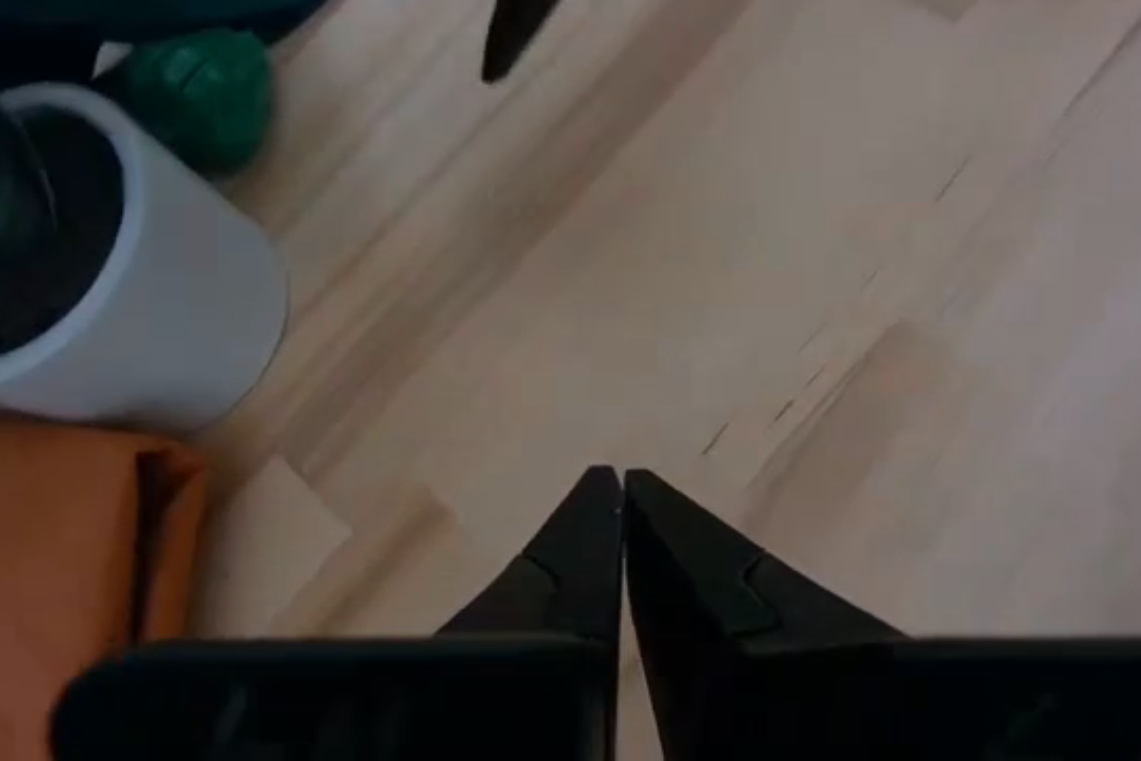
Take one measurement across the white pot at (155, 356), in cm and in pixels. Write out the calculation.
Actual size ~ 8.5 cm
Opposite edges: (38, 412), (172, 158)
Size in pixels = sqrt((172 - 38)**2 + (412 - 158)**2) = 287 px
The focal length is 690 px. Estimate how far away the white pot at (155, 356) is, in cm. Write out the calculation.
Depth = focal length * actual size / size in pixels = 690 * 8.5 / 287 = 20.4 cm
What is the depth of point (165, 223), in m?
0.193
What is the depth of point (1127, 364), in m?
0.202
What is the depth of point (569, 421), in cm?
22.4
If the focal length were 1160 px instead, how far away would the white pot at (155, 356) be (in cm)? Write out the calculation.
Depth = focal length * actual size / size in pixels = 1160 * 8.5 / 287 = 34.4 cm
